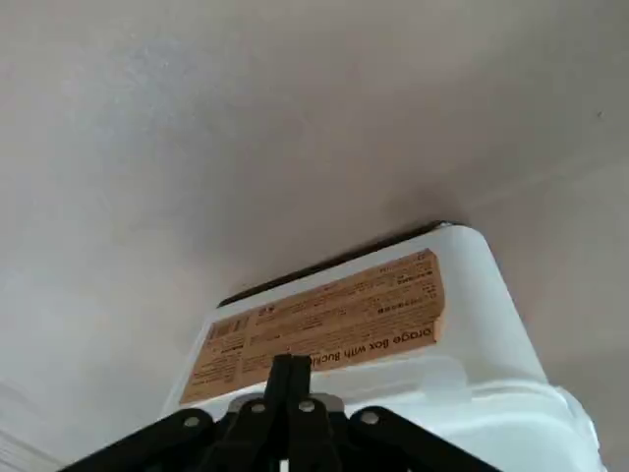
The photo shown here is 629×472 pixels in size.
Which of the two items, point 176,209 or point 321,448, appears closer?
point 321,448

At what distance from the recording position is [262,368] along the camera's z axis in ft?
0.62

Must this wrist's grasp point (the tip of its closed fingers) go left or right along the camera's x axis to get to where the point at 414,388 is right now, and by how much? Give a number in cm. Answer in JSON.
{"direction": "right", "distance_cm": 4.3}

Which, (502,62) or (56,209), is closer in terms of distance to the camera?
(502,62)

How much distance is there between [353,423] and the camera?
0.332ft

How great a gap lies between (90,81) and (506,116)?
0.20 m

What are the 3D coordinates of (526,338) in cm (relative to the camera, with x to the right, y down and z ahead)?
(8.2, 4.0, 14.8)

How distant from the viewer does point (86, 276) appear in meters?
0.28

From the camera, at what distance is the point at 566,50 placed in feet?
0.51

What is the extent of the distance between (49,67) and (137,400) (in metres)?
0.33

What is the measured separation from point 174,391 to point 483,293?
174 mm

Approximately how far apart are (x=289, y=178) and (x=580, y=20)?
0.469 feet

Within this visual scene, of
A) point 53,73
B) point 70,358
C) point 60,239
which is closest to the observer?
point 53,73

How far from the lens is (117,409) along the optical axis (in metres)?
0.41

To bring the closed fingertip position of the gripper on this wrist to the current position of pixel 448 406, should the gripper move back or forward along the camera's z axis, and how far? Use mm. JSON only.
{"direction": "back", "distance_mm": 30}

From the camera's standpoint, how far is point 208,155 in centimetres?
20.6

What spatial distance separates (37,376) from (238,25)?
40.7cm

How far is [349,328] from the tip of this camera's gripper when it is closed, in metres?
0.04

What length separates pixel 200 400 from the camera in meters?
0.19

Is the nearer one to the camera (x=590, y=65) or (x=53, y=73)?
(x=590, y=65)

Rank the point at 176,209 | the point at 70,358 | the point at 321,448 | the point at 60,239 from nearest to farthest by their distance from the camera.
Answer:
the point at 321,448 → the point at 176,209 → the point at 60,239 → the point at 70,358

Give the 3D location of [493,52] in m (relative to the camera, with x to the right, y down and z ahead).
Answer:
(0.075, -0.078, 0.159)

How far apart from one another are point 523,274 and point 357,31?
0.17m

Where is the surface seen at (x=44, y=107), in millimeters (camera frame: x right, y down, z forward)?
(-143, -69, 200)

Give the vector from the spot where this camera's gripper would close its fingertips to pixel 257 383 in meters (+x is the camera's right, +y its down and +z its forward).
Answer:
(-0.019, 0.015, 0.027)

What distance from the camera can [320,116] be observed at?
0.18 metres

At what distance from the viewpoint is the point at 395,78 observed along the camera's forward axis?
0.558 feet
